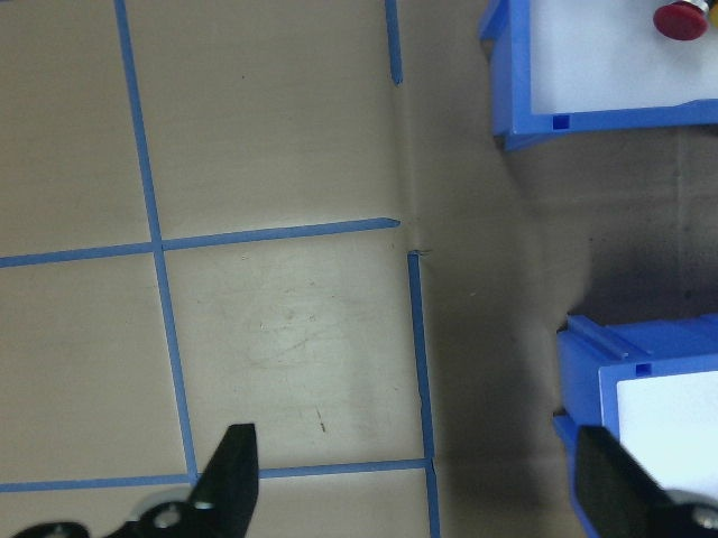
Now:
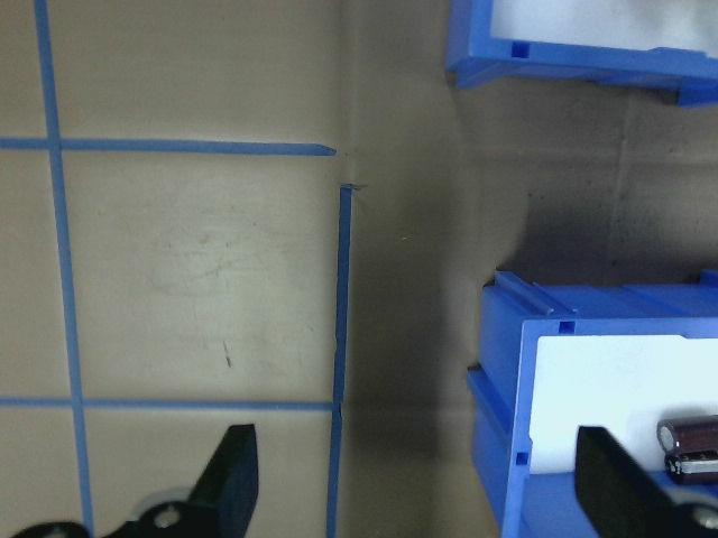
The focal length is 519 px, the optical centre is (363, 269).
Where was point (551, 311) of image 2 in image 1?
[625, 355]
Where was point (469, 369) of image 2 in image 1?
[555, 415]
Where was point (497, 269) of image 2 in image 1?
[568, 314]
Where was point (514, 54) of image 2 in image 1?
[555, 126]
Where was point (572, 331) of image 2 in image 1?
[650, 373]
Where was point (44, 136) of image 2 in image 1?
[148, 240]
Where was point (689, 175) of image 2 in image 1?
out of view
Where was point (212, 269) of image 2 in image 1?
[300, 341]
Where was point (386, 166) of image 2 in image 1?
[448, 230]
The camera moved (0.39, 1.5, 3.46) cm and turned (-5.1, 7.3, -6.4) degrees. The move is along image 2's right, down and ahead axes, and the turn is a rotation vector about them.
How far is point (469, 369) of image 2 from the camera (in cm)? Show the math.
In image 1: (555, 415)
Lens distortion: small
Corrected for the turn = (555, 415) rotated by (5.1, -7.3, 6.4) degrees = (466, 378)
Parallax in y = 378 - 369 = 9 px, too small to triangulate
Depth ~ 48.9 cm
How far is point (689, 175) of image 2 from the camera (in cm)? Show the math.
In image 1: out of view, so can't triangulate
Depth ~ 45.6 cm
